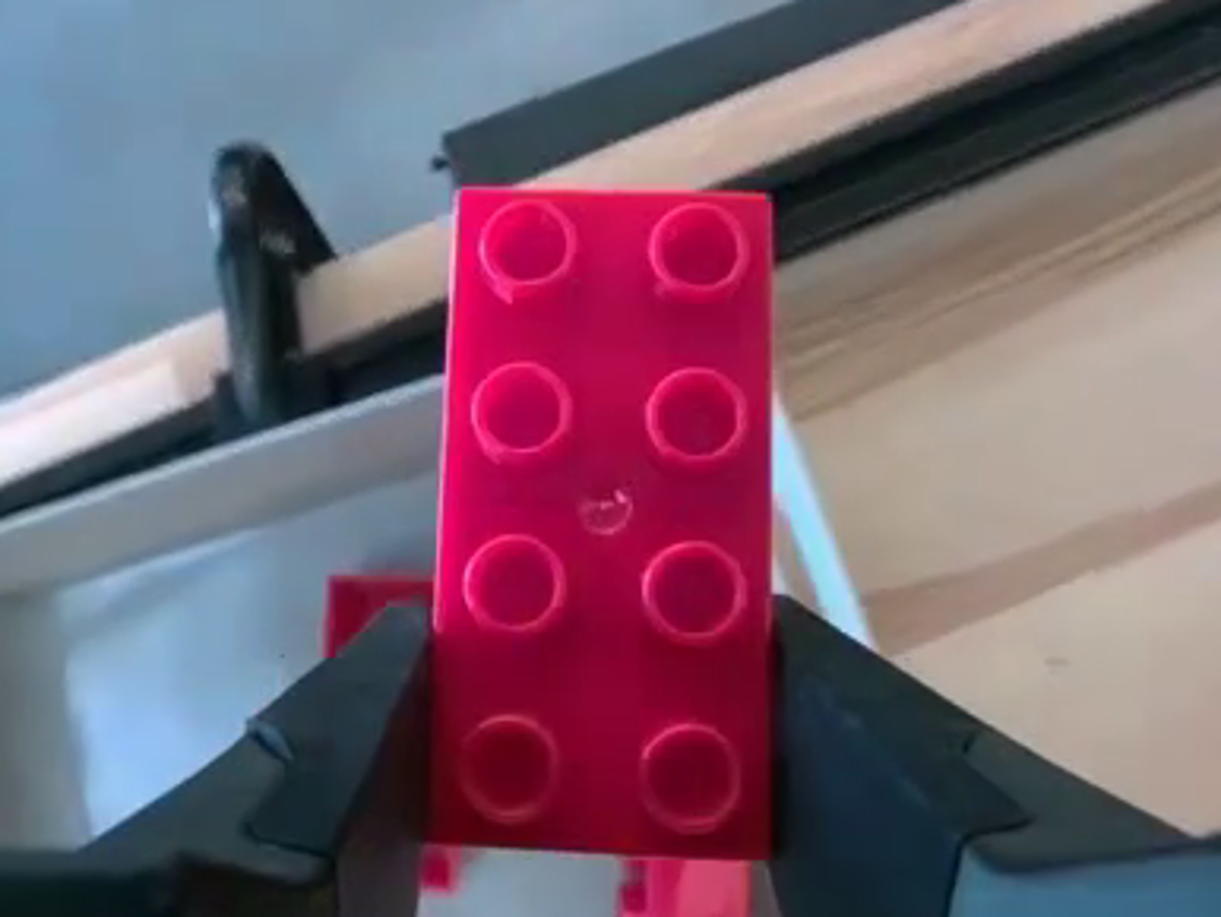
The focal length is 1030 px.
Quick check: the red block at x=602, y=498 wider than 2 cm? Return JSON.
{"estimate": true}
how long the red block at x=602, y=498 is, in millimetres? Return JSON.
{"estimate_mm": 61}
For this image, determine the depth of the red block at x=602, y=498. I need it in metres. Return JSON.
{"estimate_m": 0.096}
